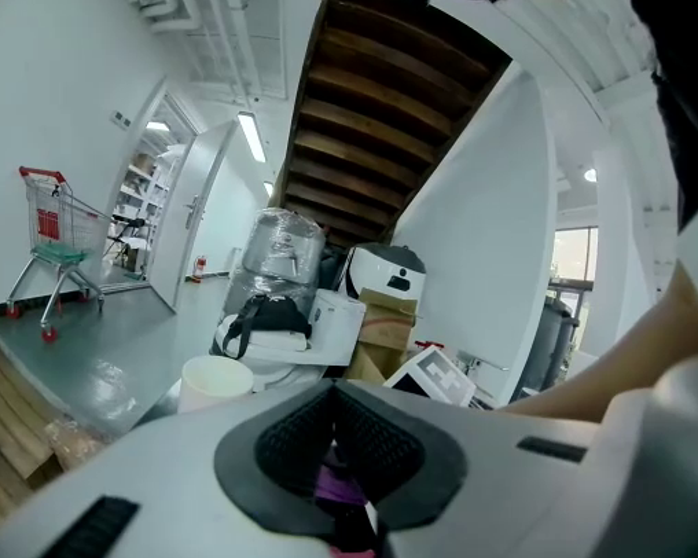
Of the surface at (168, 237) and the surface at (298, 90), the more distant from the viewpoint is the surface at (168, 237).
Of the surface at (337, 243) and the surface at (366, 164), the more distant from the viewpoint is the surface at (337, 243).
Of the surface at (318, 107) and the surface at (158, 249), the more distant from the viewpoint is the surface at (158, 249).
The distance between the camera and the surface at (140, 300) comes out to 4.9 feet.
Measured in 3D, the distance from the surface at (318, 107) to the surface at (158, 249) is 7.3 feet.
